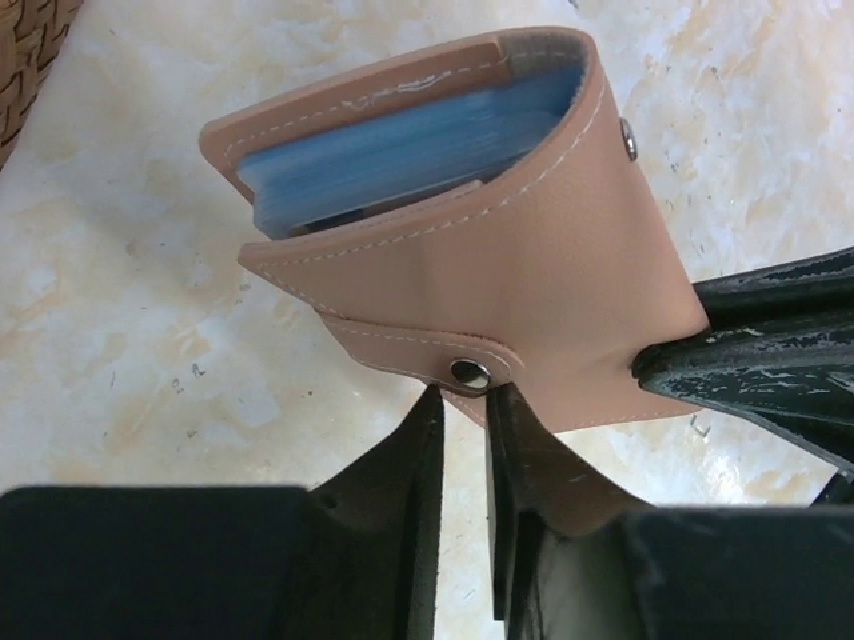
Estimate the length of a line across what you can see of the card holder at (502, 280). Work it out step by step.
Real size ≈ 6.6 cm
Opposite edges: (316, 310), (651, 197)
Apparent size = √((651 - 316)² + (310 - 197)²) = 354 px
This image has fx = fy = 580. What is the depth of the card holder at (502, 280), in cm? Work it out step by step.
Depth = focal length × real size / apparent size = 580 × 6.6 / 354 = 10.8 cm
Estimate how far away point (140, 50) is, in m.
0.158
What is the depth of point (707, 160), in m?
0.268
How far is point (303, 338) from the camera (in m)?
0.186
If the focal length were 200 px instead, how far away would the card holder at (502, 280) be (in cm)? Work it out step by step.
Depth = focal length × real size / apparent size = 200 × 6.6 / 354 = 3.7 cm
